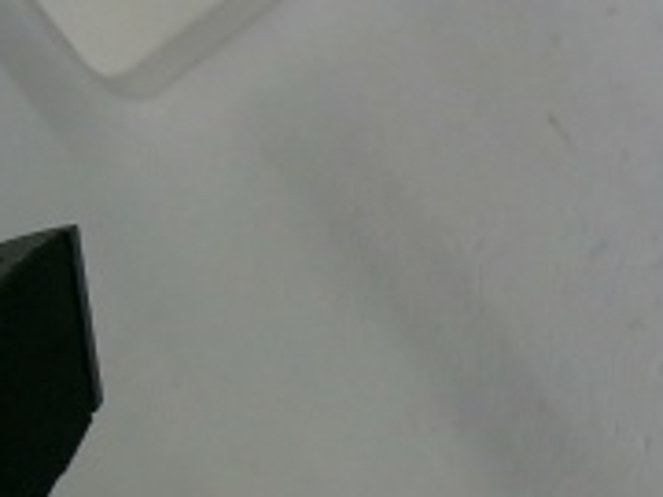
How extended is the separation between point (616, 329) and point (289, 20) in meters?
0.146

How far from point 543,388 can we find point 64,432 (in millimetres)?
189

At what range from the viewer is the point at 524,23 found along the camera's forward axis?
10.17 inches

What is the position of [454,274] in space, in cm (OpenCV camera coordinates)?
(4.0, 0.8, 25.6)

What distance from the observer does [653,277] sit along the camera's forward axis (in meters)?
0.255

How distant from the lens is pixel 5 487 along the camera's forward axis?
8.1cm

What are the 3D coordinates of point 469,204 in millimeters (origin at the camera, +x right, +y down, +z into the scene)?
(45, -14, 257)

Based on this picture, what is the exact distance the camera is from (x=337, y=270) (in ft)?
0.845

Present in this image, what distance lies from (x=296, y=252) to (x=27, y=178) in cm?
8.9

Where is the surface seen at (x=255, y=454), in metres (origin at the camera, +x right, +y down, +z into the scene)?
(-0.023, 0.064, 0.256)

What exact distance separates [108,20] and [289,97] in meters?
0.060

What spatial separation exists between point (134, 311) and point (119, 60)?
0.078m

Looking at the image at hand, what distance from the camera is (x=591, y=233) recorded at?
0.256 metres

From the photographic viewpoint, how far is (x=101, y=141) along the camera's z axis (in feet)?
0.855

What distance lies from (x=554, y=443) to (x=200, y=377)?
0.374ft

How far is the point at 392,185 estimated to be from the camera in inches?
10.15

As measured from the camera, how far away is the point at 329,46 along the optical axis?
0.260 m

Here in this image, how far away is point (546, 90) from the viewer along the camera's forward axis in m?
0.257
